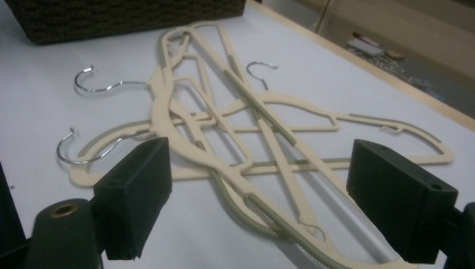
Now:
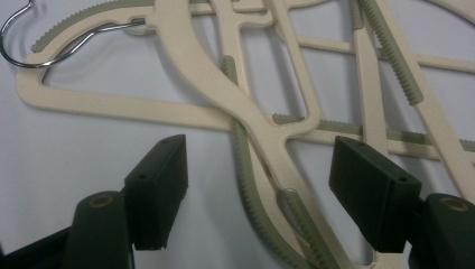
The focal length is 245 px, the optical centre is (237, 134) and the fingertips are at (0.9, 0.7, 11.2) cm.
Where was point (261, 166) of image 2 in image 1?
[231, 188]
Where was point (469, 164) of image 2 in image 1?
[329, 168]
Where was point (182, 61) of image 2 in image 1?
[174, 145]
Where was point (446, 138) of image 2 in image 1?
[314, 159]
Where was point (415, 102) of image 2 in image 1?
[293, 144]
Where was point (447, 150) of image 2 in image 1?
[317, 164]
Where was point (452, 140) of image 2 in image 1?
[317, 159]
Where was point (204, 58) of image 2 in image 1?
[186, 142]
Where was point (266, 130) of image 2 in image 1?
[228, 169]
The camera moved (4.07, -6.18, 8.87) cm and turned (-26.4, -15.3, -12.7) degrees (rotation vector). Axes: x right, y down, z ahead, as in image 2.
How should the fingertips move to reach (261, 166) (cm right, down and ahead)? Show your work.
Match in image 1: (231, 188)
Lens distortion: small
With the camera's turn undone = (231, 188) rotated by (26.4, 15.3, 12.7) degrees = (299, 78)
Parallax in y = 78 - 166 = -88 px
Pixels from centre = 78 - 134 = -56 px
Depth = (focal length × move down - pixels from centre × move ahead) / parallax = (245 × (-6.18) - (-56) × 8.87) / (-88) = (-1514.1 - (-496.72)) / (-88) = -1017.38 / (-88) = 11.6 cm
Right of the camera = (x - centre x) × depth / focal length = (261 - 237) × 11.6 / 245 = 1.1 cm
Down from the camera = (y - centre y) × depth / focal length = (166 - 134) × 11.6 / 245 = 1.5 cm
Offset = (right, down, depth) - fingertips = (1.1, 1.5, 11.6) - (0.9, 0.7, 11.2) = (0.2, 0.8, 0.4) cm
If I closed now, would that point be between the fingertips? yes
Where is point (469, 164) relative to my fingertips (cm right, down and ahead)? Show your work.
Match in image 1: (329, 168)
Lens distortion: small
With the camera's turn undone = (329, 168) rotated by (26.4, 15.3, 12.7) degrees = (420, 81)
Parallax in y = 81 - 164 = -83 px
Pixels from centre = 81 - 134 = -53 px
Depth = (focal length × move down - pixels from centre × move ahead) / parallax = (245 × (-6.18) - (-53) × 8.87) / (-83) = (-1514.1 - (-470.11)) / (-83) = -1043.99 / (-83) = 12.6 cm
Right of the camera ≈ 12.1 cm
Down from the camera ≈ 1.5 cm
Offset = (right, down, depth) - fingertips = (12.1, 1.5, 12.6) - (0.9, 0.7, 11.2) = (11.2, 0.8, 1.4) cm
If I closed now, would that point be between the fingertips? no
